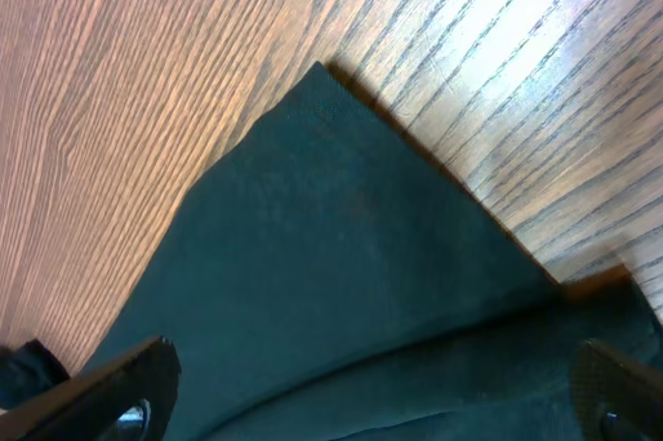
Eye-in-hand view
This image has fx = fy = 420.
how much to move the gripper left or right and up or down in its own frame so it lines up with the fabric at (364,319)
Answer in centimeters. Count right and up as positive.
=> (-0.5, -6.0)
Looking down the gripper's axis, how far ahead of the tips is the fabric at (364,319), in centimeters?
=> 8.8
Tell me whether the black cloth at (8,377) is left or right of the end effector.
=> left
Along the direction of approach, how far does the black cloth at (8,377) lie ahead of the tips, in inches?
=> 7.5
